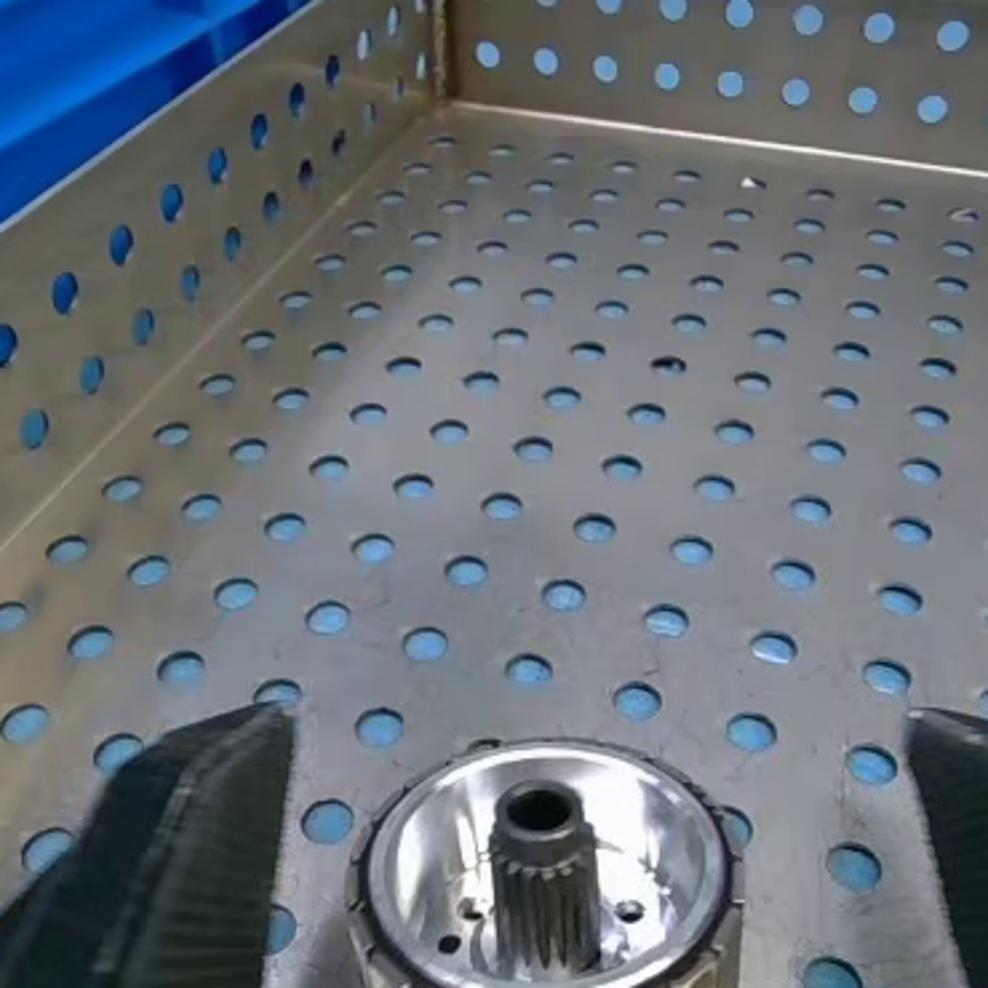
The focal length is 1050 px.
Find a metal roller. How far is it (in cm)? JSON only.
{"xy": [546, 893], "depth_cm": 9.5}
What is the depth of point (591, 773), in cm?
10.6
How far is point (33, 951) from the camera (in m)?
0.064
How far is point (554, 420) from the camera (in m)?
0.189
